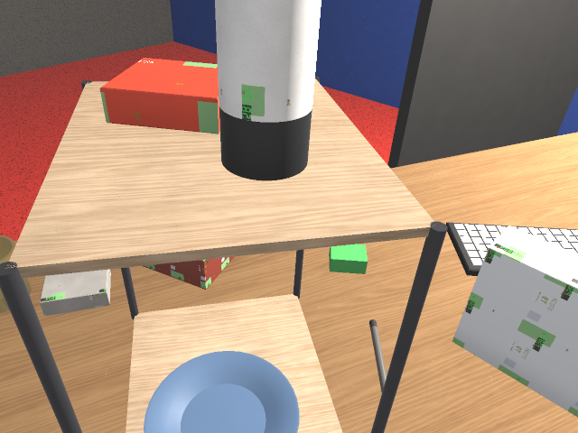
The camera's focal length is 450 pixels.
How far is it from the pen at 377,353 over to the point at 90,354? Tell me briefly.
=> Estimated: 36 centimeters.
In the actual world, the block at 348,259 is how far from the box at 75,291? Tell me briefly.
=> ~39 centimeters
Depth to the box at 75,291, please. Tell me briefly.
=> I'd estimate 60 centimeters.
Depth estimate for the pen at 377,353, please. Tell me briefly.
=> I'd estimate 56 centimeters.
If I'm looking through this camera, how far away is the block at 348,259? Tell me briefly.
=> It's 69 centimeters away.
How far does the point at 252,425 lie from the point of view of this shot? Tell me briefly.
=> Around 48 centimeters.
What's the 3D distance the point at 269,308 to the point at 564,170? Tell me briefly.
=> About 81 centimeters.
